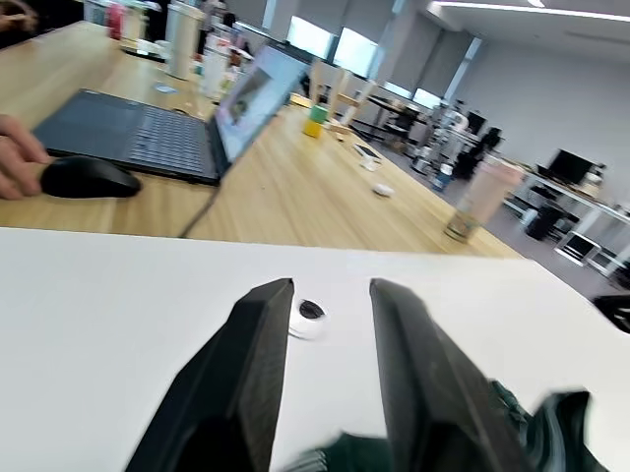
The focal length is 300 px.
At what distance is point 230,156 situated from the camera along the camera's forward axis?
18.19 inches

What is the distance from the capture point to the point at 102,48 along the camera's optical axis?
1.052 metres

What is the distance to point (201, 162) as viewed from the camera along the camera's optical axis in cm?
52.7

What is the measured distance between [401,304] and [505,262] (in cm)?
72.8

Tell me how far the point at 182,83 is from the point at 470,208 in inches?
39.32

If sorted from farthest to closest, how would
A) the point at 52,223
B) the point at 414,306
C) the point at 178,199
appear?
the point at 178,199
the point at 52,223
the point at 414,306

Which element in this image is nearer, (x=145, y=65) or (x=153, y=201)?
(x=153, y=201)

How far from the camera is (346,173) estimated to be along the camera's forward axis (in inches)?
32.63

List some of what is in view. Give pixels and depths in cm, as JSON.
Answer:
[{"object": "wooden desk", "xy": [295, 188], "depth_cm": 61.9}]

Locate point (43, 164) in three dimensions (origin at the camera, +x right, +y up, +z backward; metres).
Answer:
(-0.342, 0.113, -0.364)

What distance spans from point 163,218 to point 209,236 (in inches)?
2.48

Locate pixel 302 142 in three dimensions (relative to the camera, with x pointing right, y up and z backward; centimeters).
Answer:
(-6.1, 36.0, -93.7)

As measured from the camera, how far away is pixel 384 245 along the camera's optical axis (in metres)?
0.546

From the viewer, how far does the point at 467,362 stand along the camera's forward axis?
6.4 centimetres

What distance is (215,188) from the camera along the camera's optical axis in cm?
49.3

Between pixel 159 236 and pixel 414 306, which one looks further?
pixel 159 236

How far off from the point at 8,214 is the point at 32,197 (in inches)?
1.59

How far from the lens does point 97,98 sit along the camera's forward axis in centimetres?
60.5
